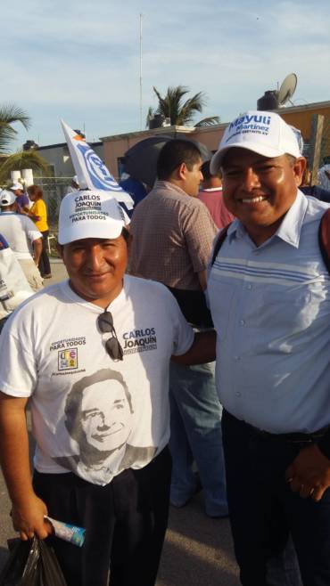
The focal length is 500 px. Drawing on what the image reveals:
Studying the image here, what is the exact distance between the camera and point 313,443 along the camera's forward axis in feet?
5.36

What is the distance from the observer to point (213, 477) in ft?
9.66

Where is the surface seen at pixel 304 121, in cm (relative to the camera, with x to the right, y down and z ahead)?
(391, -481, 1390)

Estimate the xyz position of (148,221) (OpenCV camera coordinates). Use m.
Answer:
(-0.09, -0.40, 2.79)

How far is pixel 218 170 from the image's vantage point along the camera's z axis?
180 cm

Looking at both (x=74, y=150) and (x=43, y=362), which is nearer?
(x=43, y=362)

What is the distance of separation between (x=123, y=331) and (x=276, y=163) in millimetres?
777

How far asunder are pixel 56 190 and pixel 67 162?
700 cm

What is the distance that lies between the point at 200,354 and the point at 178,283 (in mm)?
719

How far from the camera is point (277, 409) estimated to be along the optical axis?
1664mm

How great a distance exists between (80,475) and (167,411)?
40 cm

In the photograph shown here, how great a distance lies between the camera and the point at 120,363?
1.73 meters

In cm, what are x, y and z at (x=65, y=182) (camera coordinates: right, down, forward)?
(-455, -508, 2266)

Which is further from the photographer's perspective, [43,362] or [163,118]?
[163,118]

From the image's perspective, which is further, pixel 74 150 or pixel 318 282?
pixel 74 150

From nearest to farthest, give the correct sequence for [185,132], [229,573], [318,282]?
[318,282] → [229,573] → [185,132]

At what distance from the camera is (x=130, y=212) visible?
143 inches

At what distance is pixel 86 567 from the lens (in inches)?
73.5

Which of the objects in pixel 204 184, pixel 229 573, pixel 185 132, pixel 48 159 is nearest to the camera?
pixel 229 573

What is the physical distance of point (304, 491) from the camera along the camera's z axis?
5.38 ft

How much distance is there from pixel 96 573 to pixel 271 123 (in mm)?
1765

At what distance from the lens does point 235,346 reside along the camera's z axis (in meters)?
1.74

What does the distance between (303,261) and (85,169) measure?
5.33 feet
